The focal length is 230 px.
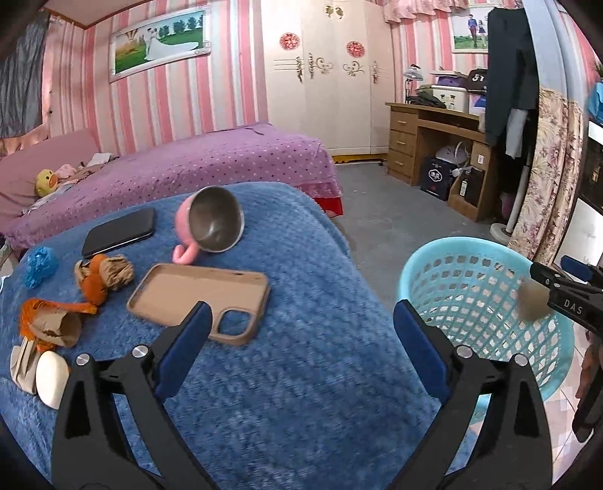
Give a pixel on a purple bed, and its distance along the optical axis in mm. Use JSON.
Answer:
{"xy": [188, 166], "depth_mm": 880}

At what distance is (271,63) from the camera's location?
1793 mm

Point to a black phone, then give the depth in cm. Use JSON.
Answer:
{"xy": [118, 232], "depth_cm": 30.2}

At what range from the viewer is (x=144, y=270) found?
0.809ft

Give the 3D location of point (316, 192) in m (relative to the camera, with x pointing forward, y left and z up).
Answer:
(1.067, -0.071, 0.222)

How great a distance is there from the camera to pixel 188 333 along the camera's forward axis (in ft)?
0.28

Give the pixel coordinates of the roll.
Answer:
[531,305]

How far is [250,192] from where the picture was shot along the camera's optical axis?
1.290ft

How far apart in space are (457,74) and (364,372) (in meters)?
2.28

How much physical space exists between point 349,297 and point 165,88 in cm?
307.1

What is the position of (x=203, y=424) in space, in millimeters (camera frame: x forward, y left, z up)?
(108, 65, -123)

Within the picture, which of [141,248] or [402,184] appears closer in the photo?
[141,248]

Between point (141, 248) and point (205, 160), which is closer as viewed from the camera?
point (141, 248)

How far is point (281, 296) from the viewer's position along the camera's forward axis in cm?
20.9

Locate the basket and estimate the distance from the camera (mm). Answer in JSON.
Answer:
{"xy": [486, 301], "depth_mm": 277}

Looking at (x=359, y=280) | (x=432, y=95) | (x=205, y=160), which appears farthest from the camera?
(x=432, y=95)

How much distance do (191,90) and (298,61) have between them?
51.75 inches

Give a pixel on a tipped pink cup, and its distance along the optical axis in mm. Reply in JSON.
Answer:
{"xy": [211, 225], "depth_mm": 305}

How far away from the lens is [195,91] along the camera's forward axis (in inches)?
84.83

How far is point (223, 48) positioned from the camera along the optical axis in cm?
196.6

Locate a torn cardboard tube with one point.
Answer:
(52,323)

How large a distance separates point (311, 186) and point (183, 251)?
0.85 m

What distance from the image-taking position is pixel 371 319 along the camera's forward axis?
18.2cm
